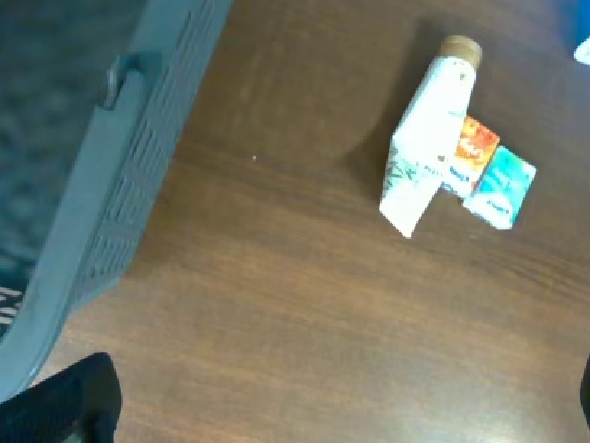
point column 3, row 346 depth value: 20.9 centimetres
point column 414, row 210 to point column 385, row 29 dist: 21.0 centimetres
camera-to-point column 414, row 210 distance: 45.2 centimetres
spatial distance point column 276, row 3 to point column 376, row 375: 40.0 centimetres
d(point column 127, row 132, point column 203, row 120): 26.3 centimetres
